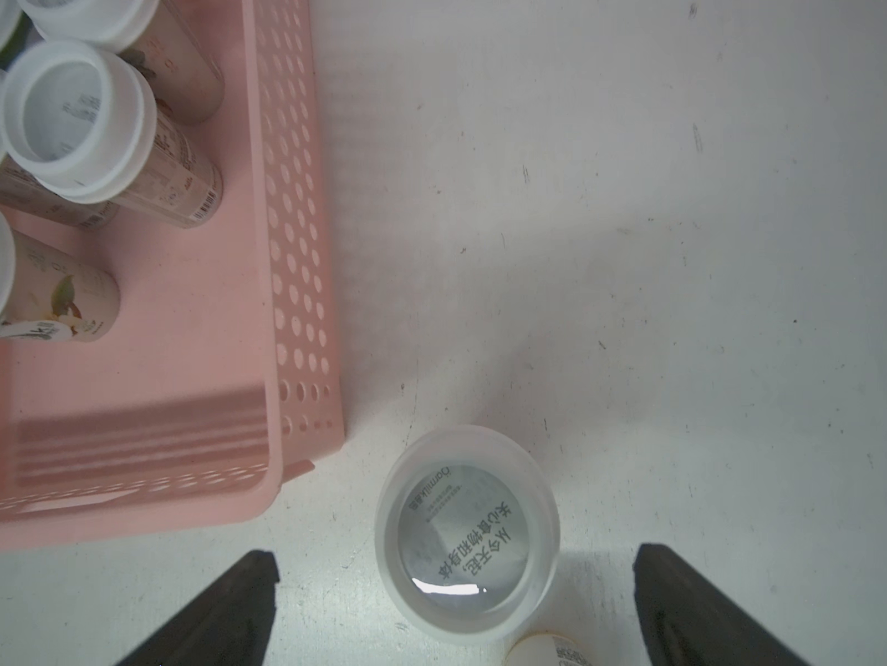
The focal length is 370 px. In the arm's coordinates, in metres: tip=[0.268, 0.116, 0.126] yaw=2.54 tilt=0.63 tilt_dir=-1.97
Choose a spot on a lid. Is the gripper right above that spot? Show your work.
Lid: at (468, 516)
Spot straight below the gripper: (459, 516)
Error right in the picture ≈ 0.004 m
Error up in the picture ≈ 0.000 m
Picture right, in the arm's axes = (cos(yaw), sin(yaw)) = (cos(2.54), sin(2.54)) = (-0.824, 0.566)
Picture up, in the arm's axes = (-sin(yaw), cos(yaw)) = (-0.566, -0.824)
Move = error right × picture right + error up × picture up = 0.004 × (-0.824, 0.566) + 0.000 × (-0.566, -0.824) = (-0.003, 0.002) m
Goal = tip + move = (0.268, 0.116) + (-0.003, 0.002) = (0.265, 0.118) m
Length of the move = √((-0.003)² + 0.002²) = 0.004 m
Lined up (within 0.02 m)? 0.004 < 0.02, so yes
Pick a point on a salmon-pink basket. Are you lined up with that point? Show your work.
Salmon-pink basket: at (154, 428)
Spot straight below the gripper: (459, 516)
Error right in the picture ≈ -0.198 m
Error up in the picture ≈ 0.023 m
Picture right, in the arm's axes = (cos(yaw), sin(yaw)) = (cos(2.54), sin(2.54)) = (-0.824, 0.566)
Picture up, in the arm's axes = (-sin(yaw), cos(yaw)) = (-0.566, -0.824)
Move = error right × picture right + error up × picture up = -0.198 × (-0.824, 0.566) + 0.023 × (-0.566, -0.824) = (0.150, -0.131) m
Goal = tip + move = (0.268, 0.116) + (0.150, -0.131) = (0.418, -0.015) m
Length of the move = √(0.150² + (-0.131)²) = 0.199 m
Lined up (within 0.02 m)? 0.199 ≥ 0.02, so no
